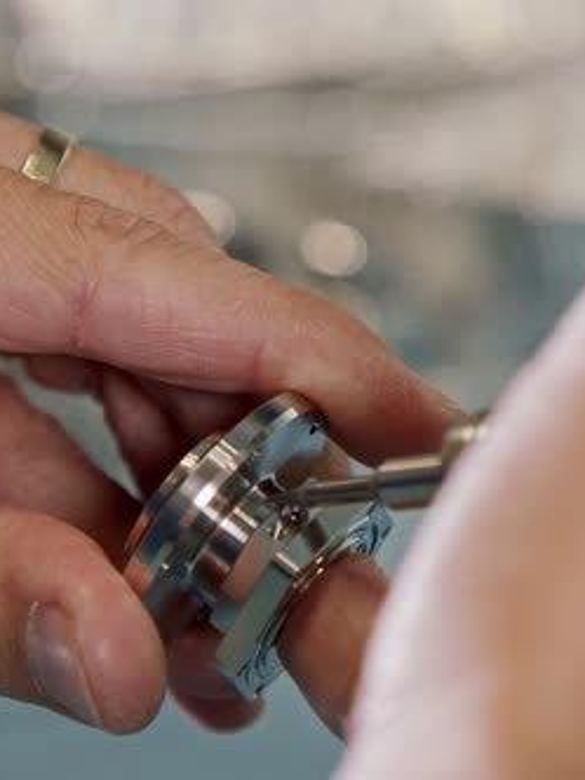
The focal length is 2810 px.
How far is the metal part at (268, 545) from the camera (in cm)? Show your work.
Edges: (322, 417), (153, 618)
True size ≈ 3.0 cm
Size in pixels = sqrt((322 - 153)^2 + (618 - 417)^2) = 263 px
Distance = focal length * true size / size in pixels = 2810 * 3.0 / 263 = 32.1 cm
